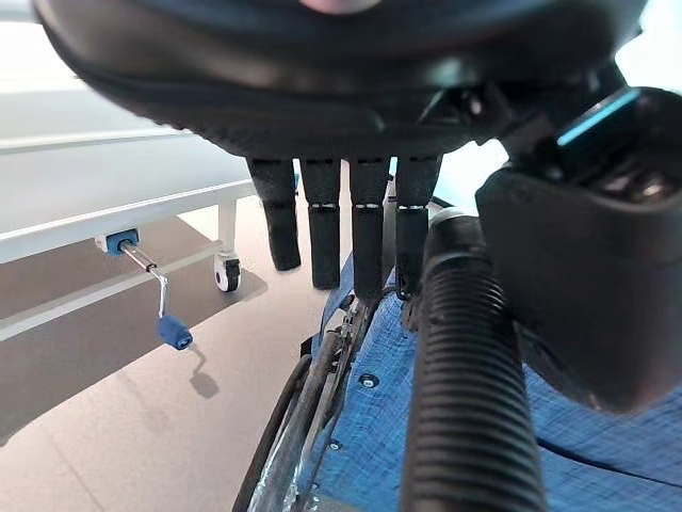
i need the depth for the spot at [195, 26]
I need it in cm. Roughly 4.5 cm
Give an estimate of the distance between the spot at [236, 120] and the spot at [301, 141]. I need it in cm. Roughly 1.5 cm
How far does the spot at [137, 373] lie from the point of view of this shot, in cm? Roughly 65.8 cm
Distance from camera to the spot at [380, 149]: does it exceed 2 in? Yes
